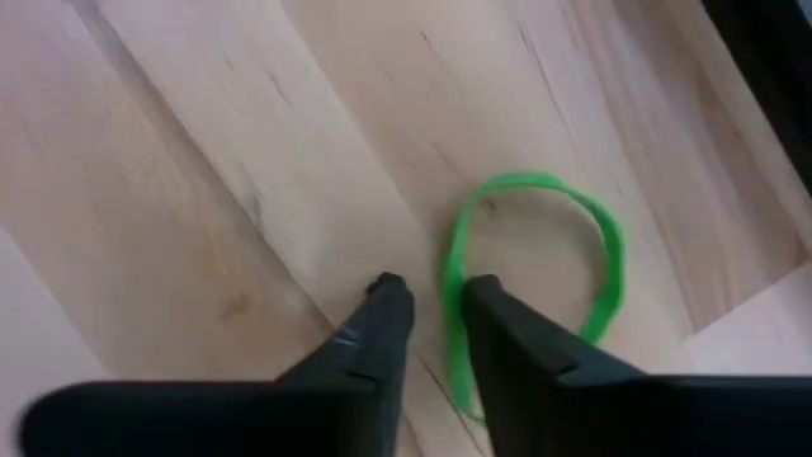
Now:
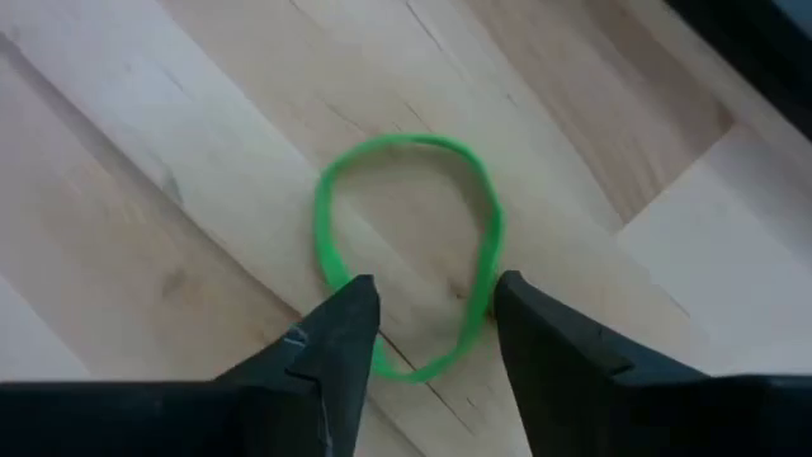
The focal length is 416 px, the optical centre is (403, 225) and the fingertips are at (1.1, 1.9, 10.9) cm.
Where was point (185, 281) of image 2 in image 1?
[248, 307]
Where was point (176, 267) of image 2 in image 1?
[241, 292]
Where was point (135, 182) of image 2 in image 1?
[216, 195]
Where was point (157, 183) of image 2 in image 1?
[240, 200]
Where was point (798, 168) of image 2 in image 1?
out of view
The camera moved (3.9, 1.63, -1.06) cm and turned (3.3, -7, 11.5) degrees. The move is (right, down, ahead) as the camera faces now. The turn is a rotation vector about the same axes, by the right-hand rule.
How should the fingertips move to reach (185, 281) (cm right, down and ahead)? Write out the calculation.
In image 1: (248, 307)
Lens distortion: small
Corrected for the turn = (248, 307) rotated by (-3.3, 7, -11.5) degrees = (323, 353)
Shift in x = 323 - 185 = 138 px
Pixels from centre = 323 - 403 = -80 px
Depth = (focal length · move right - pixels from centre · move ahead) / shift = (416 · 3.9 - (-80) · (-1.06)) / 138 = (1622.4 - 84.8) / 138 = 1537.6 / 138 = 11.1 cm
Right of the camera = (x - centre x) · depth / focal length = (185 - 403) · 11.1 / 416 = -5.8 cm
Down from the camera = (y - centre y) · depth / focal length = (281 - 225) · 11.1 / 416 = 1.5 cm
Offset = (right, down, depth) - fingertips = (-5.8, 1.5, 11.1) - (1.1, 1.9, 10.9) = (-6.9, -0.4, 0.2) cm
Is that point where the fingertips would close? no
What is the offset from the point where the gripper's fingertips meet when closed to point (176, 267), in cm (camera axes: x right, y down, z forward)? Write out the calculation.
In image 1: (241, 292)
Lens distortion: small
Corrected for the turn = (241, 292) rotated by (-3.3, 7, -11.5) degrees = (313, 339)
Shift in x = 313 - 176 = 137 px
Pixels from centre = 313 - 403 = -90 px
Depth = (focal length · move right - pixels from centre · move ahead) / shift = (416 · 3.9 - (-90) · (-1.06)) / 137 = (1622.4 - 95.4) / 137 = 1527 / 137 = 11.1 cm
Right of the camera = (x - centre x) · depth / focal length = (176 - 403) · 11.1 / 416 = -6.1 cm
Down from the camera = (y - centre y) · depth / focal length = (267 - 225) · 11.1 / 416 = 1.1 cm
Offset = (right, down, depth) - fingertips = (-6.1, 1.1, 11.1) - (1.1, 1.9, 10.9) = (-7.2, -0.8, 0.2) cm
Is that point where the fingertips would close? no
